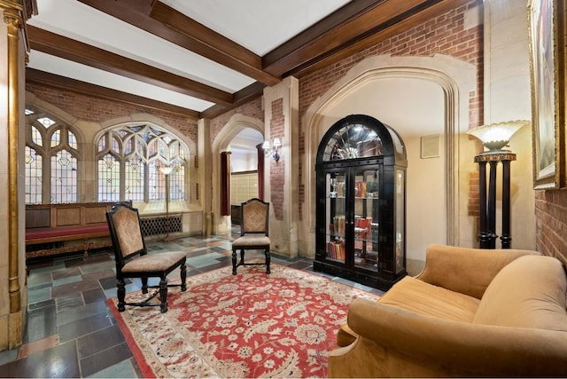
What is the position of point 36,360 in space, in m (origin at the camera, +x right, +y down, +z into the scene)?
(-1.94, 1.34, 1.79)

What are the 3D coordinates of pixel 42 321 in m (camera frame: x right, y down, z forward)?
(-2.44, 1.33, 2.30)

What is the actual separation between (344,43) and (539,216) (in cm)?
323

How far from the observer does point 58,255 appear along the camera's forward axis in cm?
452

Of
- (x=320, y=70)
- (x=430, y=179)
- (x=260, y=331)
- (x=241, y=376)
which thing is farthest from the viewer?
(x=320, y=70)

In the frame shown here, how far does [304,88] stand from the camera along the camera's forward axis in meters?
4.54

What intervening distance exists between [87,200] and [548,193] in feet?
24.3

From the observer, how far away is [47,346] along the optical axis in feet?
6.40

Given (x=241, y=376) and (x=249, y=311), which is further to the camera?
(x=249, y=311)

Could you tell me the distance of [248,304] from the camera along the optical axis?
8.66ft

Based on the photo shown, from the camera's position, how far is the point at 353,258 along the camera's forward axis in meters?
3.37

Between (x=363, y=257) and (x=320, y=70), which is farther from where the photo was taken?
(x=320, y=70)

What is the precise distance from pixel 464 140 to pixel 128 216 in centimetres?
421

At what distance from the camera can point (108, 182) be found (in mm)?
5781

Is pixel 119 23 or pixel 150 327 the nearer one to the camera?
pixel 150 327

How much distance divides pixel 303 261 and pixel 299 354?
8.12 feet

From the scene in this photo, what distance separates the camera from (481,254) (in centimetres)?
191

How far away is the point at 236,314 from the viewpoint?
244 cm

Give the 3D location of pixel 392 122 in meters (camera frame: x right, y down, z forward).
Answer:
(1.62, -1.01, 3.40)

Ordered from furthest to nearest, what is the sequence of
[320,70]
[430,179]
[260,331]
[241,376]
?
[320,70] → [430,179] → [260,331] → [241,376]

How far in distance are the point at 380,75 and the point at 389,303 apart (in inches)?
127

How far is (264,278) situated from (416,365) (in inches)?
107

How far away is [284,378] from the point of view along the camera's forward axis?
162 cm
